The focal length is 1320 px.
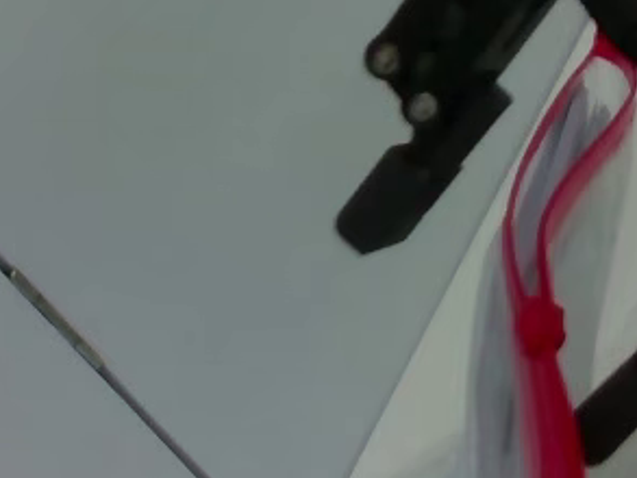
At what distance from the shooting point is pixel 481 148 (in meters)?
0.60

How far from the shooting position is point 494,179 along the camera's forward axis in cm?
60.1

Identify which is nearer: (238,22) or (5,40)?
(5,40)

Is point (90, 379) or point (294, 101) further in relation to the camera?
point (294, 101)

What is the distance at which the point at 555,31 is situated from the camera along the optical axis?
644 mm

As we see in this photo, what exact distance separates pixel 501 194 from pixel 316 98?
0.13 metres

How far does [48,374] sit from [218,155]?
0.10 meters

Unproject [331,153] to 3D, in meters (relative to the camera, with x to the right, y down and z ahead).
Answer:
(0.005, -0.033, 0.518)

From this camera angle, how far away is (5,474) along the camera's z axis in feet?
1.33

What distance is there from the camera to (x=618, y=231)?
544 millimetres

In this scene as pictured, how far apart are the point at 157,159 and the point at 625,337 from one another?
18.2 cm

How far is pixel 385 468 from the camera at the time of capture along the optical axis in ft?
1.69

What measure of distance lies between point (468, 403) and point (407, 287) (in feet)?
0.20

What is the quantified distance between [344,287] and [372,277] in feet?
0.06

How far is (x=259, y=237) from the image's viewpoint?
19.20 inches

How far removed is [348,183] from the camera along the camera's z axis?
20.67 inches

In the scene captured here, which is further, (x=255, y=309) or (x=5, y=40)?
(x=255, y=309)

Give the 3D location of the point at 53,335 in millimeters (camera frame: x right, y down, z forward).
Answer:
(-85, 31, 420)

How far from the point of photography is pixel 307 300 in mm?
507

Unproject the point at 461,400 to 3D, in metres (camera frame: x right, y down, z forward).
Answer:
(0.053, 0.061, 0.518)

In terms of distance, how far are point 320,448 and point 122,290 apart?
4.51 inches
